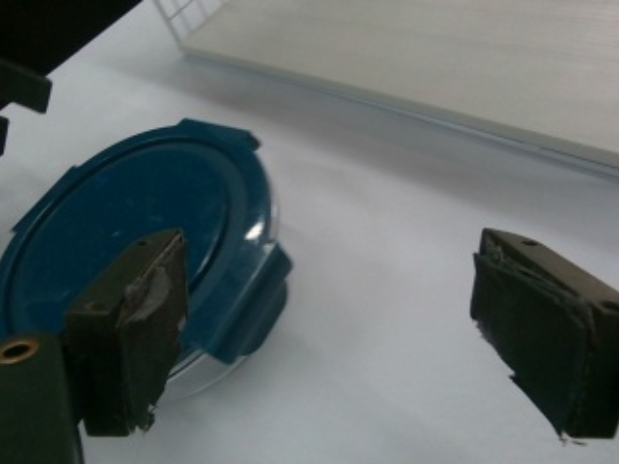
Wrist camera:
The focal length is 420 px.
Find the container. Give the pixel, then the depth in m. 126,223, 0.20 metres
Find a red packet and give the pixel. Red packet not visible.
